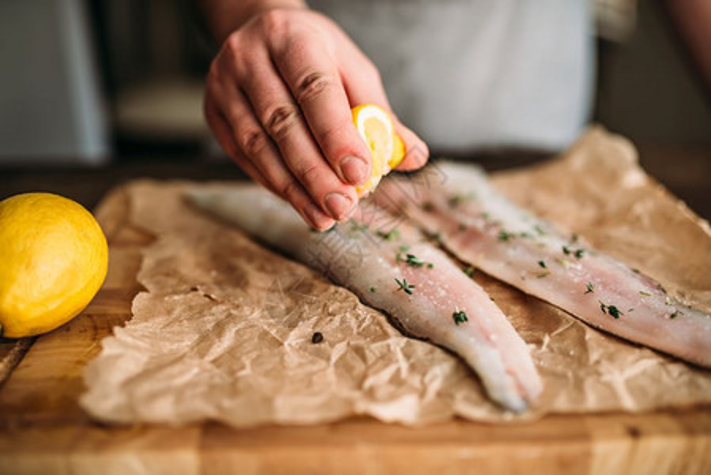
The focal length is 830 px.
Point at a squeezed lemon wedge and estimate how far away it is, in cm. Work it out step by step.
Pixel: (377, 143)
Opposite edges: (374, 105), (374, 189)
Size in pixels = 189 − 105 = 84 px
Physical size ≈ 5.4 cm
Distance = focal length × physical size / size in pixels = 830 × 5.4 / 84 = 53.4 cm
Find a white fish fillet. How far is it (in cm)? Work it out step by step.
Pixel: (379, 288)
Opposite edges: (195, 190), (540, 380)
Size in pixels = √((540 − 195)² + (380 − 190)²) = 394 px
Physical size ≈ 26.4 cm
Distance = focal length × physical size / size in pixels = 830 × 26.4 / 394 = 55.6 cm
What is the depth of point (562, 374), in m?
0.472
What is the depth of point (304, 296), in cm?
55.6
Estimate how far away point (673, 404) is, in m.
0.451
